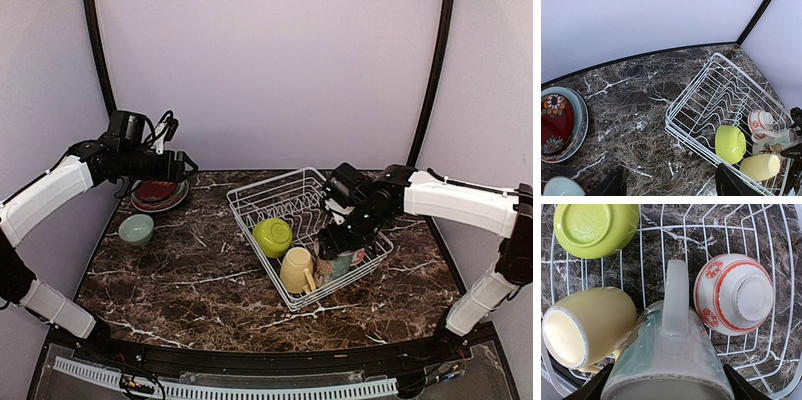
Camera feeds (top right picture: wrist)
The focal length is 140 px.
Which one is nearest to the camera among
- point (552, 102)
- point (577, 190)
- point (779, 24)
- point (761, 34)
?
point (577, 190)

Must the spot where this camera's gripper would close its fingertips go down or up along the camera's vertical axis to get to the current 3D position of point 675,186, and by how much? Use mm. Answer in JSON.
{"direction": "down", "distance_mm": 172}

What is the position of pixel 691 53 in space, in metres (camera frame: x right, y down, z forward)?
(0.100, -0.194, 0.575)

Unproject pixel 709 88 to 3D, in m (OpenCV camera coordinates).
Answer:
(0.150, -0.037, 0.497)

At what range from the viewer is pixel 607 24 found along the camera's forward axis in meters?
0.35

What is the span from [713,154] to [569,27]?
503 millimetres

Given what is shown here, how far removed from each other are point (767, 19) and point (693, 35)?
479 millimetres

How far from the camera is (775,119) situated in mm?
508

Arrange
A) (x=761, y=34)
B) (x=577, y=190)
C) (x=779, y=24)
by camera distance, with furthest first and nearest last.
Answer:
(x=761, y=34) → (x=779, y=24) → (x=577, y=190)

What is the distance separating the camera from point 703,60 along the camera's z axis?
0.57 meters

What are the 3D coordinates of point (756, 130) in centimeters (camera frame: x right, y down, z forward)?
(29.6, 10.6, 39.5)

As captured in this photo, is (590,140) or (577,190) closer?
(577,190)

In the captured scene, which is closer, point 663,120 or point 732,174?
point 732,174

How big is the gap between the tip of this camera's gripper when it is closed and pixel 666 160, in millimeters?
272

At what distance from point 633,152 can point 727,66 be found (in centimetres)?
52.3

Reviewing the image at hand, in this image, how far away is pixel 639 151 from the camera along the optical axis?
33.9 cm

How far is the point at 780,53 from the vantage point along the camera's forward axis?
0.57 metres

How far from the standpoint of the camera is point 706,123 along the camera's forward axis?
42.3 cm

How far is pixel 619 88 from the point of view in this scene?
41.7 centimetres

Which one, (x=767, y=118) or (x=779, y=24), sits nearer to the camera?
(x=767, y=118)

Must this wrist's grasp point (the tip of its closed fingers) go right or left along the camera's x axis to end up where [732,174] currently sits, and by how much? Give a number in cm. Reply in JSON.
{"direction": "right", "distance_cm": 3.8}

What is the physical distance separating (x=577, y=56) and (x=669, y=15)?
343mm

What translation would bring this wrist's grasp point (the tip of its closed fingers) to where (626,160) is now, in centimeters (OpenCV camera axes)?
(-10.9, 10.2, 22.7)

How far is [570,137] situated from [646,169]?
0.20 meters

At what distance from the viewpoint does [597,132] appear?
1.102 feet

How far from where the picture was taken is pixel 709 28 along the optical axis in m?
0.58

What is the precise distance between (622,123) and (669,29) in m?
0.38
